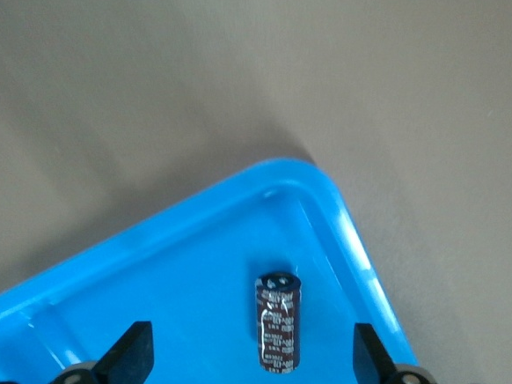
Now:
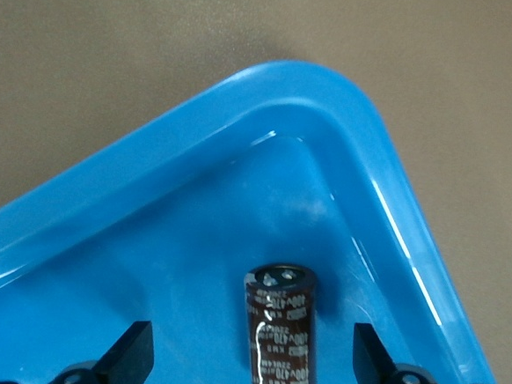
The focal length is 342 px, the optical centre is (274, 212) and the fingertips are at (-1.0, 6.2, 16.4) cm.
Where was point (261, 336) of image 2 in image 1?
[265, 318]
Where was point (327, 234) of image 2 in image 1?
[308, 254]
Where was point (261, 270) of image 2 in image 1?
[266, 277]
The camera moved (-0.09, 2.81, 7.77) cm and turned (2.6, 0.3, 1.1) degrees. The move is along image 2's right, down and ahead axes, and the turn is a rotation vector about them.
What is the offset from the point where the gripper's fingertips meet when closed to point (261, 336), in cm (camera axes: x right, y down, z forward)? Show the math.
In image 1: (265, 318)
Lens distortion: small
Without the rotation = (265, 318) rotated by (-2.6, -0.3, -1.1) degrees = (265, 335)
Shift in x = 265 − 261 = 4 px, too small to triangulate
Depth ≈ 13.4 cm
Right of the camera = (x − centre x) × depth ÷ focal length = (261 − 274) × 13.4 ÷ 342 = -0.5 cm
Down from the camera = (y − centre y) × depth ÷ focal length = (336 − 212) × 13.4 ÷ 342 = 4.9 cm
From the fingertips = (right, down, depth) − fingertips = (-0.5, 4.9, 13.4) − (-1.0, 6.2, 16.4) = (0.5, -1.3, -3.0) cm
Would the fingertips close on that exact spot? maybe
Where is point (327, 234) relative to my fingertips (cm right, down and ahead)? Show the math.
In image 1: (308, 254)
Lens distortion: small
Without the rotation = (308, 254) rotated by (-2.6, -0.3, -1.1) degrees = (307, 269)
Shift in y = 269 − 234 = 35 px
Pixels from centre = 269 − 212 = 57 px
Depth = (focal length × move down − pixels from centre × move ahead) ÷ shift = (342 × 2.81 − 57 × 7.77) ÷ 35 = (961.02 − 442.89) ÷ 35 = 518.13 ÷ 35 = 14.8 cm
Right of the camera = (x − centre x) × depth ÷ focal length = (327 − 274) × 14.8 ÷ 342 = 2.3 cm
Down from the camera = (y − centre y) × depth ÷ focal length = (234 − 212) × 14.8 ÷ 342 = 1.0 cm
From the fingertips = (right, down, depth) − fingertips = (2.3, 1.0, 14.8) − (-1.0, 6.2, 16.4) = (3.3, -5.2, -1.6) cm
Would the fingertips close on that exact spot? no
